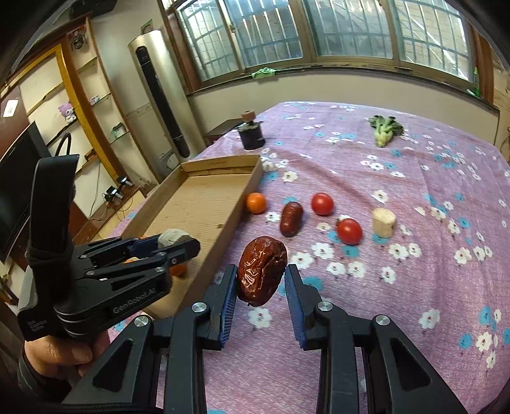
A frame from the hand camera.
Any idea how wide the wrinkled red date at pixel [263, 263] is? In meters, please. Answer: It measures about 0.027m.
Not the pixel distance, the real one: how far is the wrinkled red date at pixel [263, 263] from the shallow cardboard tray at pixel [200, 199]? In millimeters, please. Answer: Approximately 278mm.
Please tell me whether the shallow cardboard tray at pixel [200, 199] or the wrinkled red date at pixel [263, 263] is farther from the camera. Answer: The shallow cardboard tray is the more distant one.
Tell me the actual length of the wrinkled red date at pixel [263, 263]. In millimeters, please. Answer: My estimate is 43mm.
